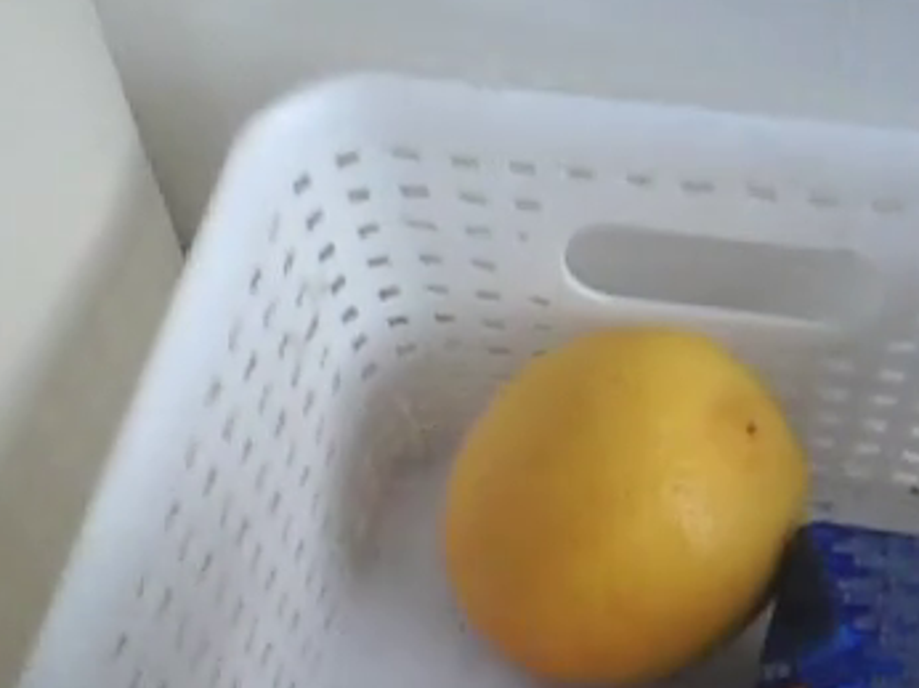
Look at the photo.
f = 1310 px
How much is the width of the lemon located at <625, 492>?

6.2cm, roughly.

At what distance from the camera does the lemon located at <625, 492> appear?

About 20.3cm from the camera.

